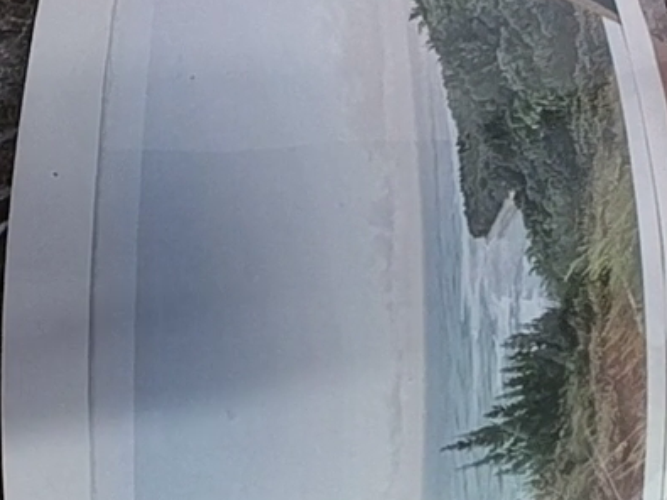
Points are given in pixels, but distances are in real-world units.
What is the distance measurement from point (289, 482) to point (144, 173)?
0.107 m

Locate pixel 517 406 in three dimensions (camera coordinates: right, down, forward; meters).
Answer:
(0.072, 0.058, 0.210)

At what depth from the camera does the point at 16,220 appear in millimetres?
152

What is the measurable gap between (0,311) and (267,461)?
93 mm

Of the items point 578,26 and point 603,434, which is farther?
point 578,26

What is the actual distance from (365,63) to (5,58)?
0.126 metres

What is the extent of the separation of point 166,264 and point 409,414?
95 mm

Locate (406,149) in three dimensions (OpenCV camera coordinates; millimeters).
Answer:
(27, -36, 208)

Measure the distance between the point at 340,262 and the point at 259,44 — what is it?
8.0cm

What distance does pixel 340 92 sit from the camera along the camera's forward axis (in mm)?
202

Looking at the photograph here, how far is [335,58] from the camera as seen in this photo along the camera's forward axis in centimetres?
20.3

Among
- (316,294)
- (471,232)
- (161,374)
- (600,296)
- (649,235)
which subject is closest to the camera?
(161,374)

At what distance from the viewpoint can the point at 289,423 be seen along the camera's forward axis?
6.89 inches

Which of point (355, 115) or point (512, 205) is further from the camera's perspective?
point (512, 205)

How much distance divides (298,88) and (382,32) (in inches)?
1.81

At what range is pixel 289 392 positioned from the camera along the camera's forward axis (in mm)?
177

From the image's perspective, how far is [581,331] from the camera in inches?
9.03

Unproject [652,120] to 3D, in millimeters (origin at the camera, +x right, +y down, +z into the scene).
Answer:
(173, -70, 277)

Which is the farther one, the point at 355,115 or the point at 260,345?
the point at 355,115

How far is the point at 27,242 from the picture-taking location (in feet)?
0.502

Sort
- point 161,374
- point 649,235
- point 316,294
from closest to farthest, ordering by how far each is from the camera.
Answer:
1. point 161,374
2. point 316,294
3. point 649,235

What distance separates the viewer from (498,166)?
0.225 m

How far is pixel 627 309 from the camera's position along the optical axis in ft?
0.799
